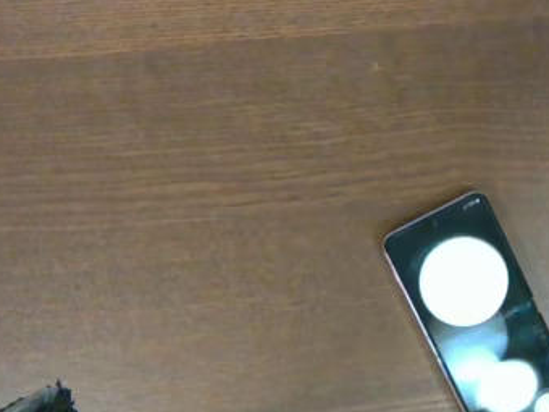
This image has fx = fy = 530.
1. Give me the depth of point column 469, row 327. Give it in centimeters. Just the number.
31.5
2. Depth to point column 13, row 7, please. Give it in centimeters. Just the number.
33.6
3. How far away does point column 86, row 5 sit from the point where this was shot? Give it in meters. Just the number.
0.334
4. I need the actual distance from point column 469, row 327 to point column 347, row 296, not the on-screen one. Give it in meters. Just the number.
0.079
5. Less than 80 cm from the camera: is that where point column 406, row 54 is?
yep
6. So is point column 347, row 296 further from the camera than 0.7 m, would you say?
nope
